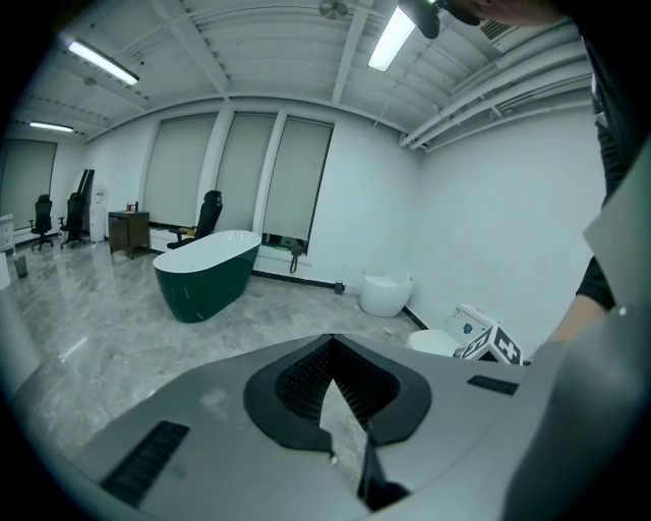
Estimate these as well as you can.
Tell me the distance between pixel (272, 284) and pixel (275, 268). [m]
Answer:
around 0.26 metres
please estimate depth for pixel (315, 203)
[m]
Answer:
around 2.16 metres
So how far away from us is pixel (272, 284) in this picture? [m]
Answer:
around 2.07 metres
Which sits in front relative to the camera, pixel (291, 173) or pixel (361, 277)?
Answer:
pixel (291, 173)
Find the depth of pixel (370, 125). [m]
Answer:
around 1.83 metres
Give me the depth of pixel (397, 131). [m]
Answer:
around 1.88 metres
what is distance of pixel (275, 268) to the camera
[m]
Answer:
around 2.21 metres
